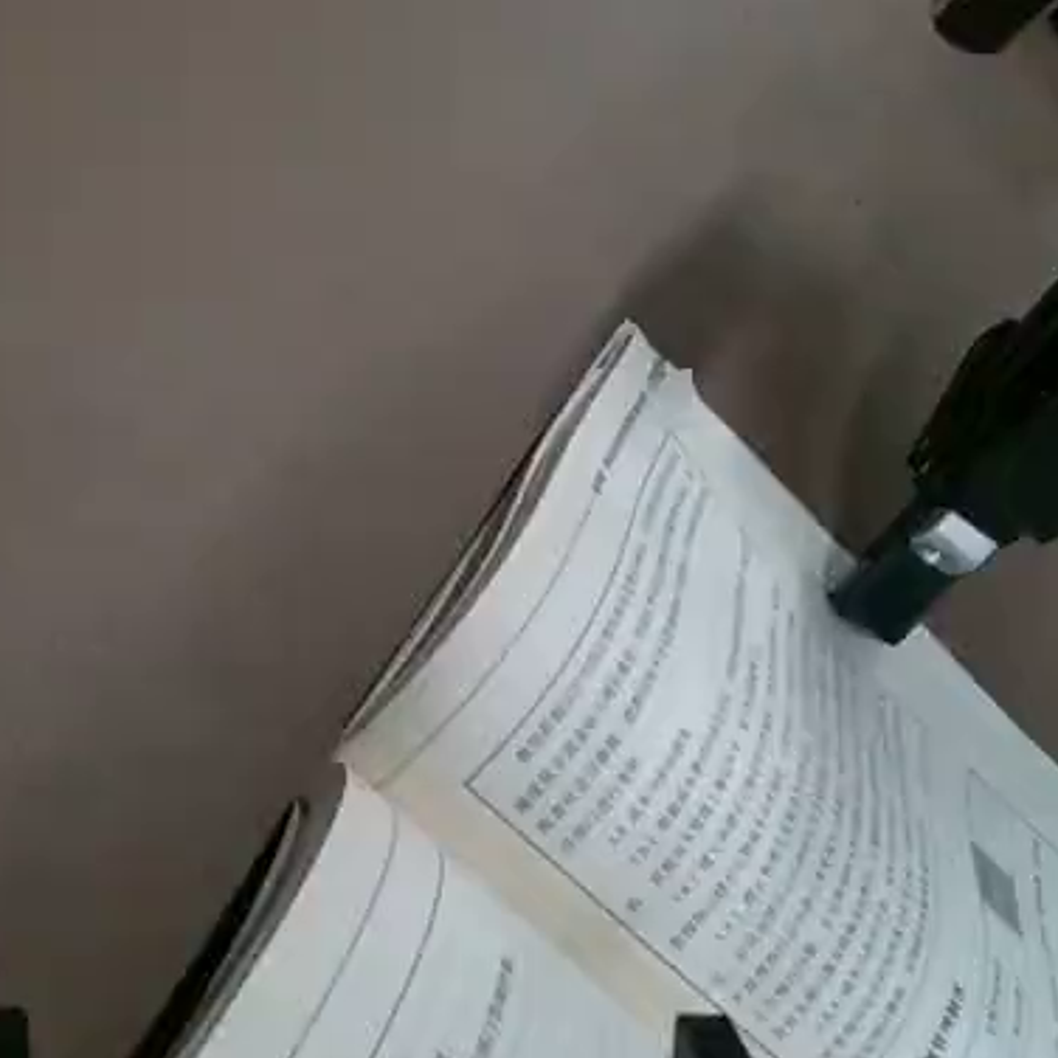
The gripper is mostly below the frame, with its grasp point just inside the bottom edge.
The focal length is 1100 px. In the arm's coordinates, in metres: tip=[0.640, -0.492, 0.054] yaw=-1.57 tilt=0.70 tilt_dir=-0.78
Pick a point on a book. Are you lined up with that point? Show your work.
Book: pixel (631, 794)
Spot straight below the gripper: (319, 1032)
Gap right in the image ≈ 0.077 m
Gap up in the image ≈ 0.050 m
Image right, in the arm's axes = (cos(yaw), sin(yaw)) = (cos(-1.57), sin(-1.57)) = (0.001, -1.000)
Image up, in the arm's axes = (-sin(yaw), cos(yaw)) = (1.000, 0.001)
Move = gap right × image right + gap up × image up = 0.077 × (0.001, -1.000) + 0.050 × (1.000, 0.001) = (0.050, -0.077) m
Goal = tip + move = (0.640, -0.492) + (0.050, -0.077) = (0.690, -0.569) m
Length of the move = √(0.050² + (-0.077)²) = 0.092 m
Lined up (within 0.02 m)? 0.092 ≥ 0.02, so no
